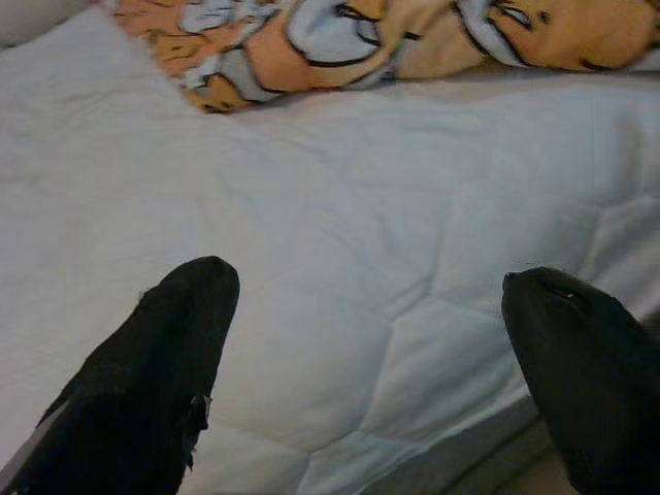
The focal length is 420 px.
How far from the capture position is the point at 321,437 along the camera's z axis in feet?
0.96

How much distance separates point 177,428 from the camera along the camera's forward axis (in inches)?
2.72

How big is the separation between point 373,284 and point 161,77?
1.620 ft

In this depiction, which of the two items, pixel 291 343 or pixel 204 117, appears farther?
pixel 204 117

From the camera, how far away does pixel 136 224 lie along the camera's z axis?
1.375ft

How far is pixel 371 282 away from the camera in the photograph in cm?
31.7

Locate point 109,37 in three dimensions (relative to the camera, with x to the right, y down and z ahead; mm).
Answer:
(-428, -410, 808)

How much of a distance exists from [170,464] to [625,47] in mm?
442

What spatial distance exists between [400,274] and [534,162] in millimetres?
144

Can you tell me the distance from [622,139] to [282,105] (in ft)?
1.08

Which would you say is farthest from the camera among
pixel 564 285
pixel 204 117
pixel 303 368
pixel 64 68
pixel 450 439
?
pixel 64 68

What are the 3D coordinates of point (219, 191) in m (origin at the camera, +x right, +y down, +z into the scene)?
(-0.110, -0.057, 0.414)

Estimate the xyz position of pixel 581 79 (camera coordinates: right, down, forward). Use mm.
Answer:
(220, -149, 366)

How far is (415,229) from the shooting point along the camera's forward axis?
331mm

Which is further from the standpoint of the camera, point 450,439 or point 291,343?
point 450,439

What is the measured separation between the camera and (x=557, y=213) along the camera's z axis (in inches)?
12.69

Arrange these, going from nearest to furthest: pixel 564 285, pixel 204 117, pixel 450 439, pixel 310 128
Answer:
pixel 564 285 → pixel 450 439 → pixel 310 128 → pixel 204 117

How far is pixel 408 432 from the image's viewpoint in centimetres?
31.5

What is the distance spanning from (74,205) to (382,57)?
14.71 inches

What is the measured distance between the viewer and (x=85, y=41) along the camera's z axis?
0.83 m

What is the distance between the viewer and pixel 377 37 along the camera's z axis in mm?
416

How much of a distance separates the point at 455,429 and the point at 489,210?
0.18 metres

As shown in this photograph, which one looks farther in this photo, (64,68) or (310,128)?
(64,68)
